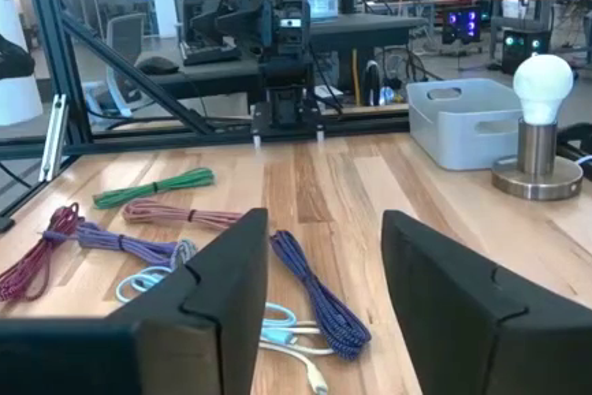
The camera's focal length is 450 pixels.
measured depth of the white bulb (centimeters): 48.5
